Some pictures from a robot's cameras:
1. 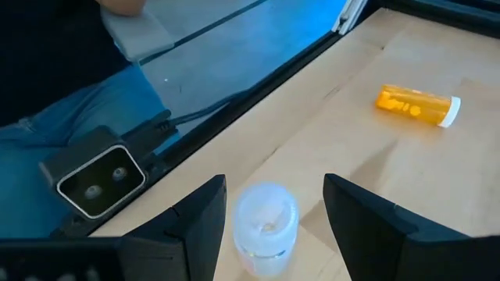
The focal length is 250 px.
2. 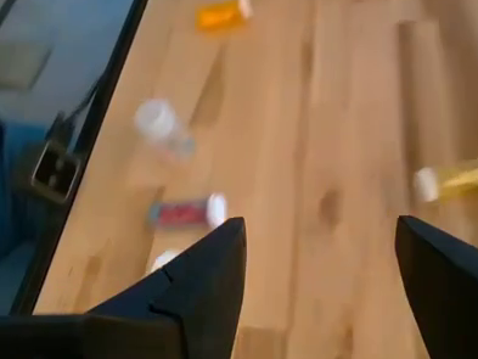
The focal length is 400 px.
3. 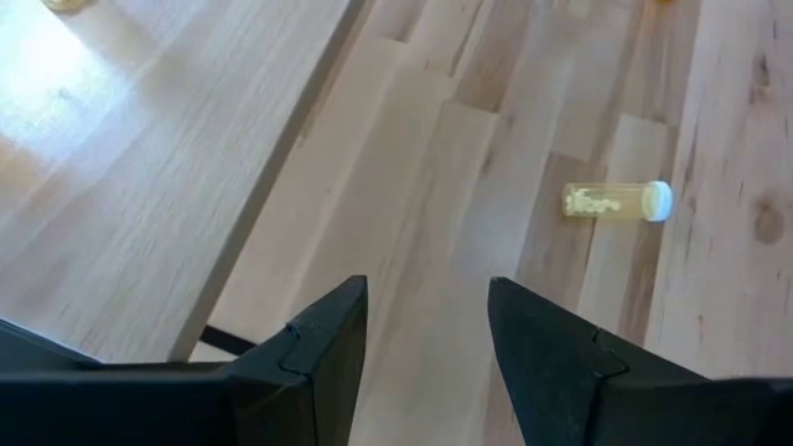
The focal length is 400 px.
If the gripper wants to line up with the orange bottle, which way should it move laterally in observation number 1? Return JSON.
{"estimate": "right"}

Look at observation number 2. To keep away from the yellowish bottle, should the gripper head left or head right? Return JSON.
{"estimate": "right"}

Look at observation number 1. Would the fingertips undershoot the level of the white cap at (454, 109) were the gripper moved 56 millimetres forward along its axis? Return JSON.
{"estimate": true}

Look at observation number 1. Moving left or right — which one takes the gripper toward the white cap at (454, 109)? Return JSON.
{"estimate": "right"}

